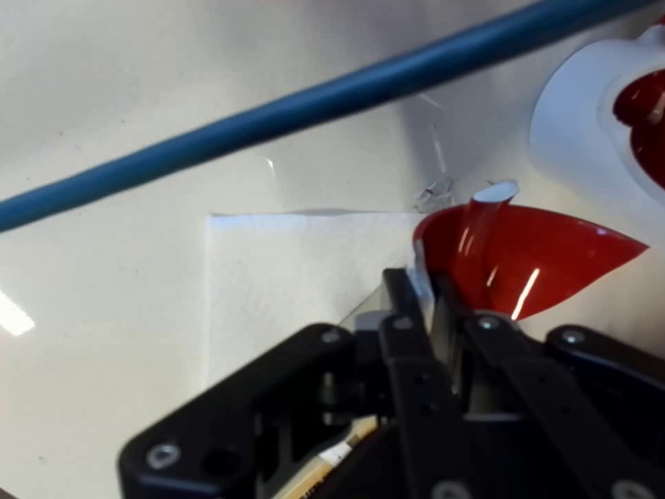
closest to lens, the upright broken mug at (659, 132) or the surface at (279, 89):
the surface at (279, 89)
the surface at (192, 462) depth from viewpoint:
0.082m
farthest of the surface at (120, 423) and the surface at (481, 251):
the surface at (120, 423)
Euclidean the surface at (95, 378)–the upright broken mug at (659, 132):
0.294m
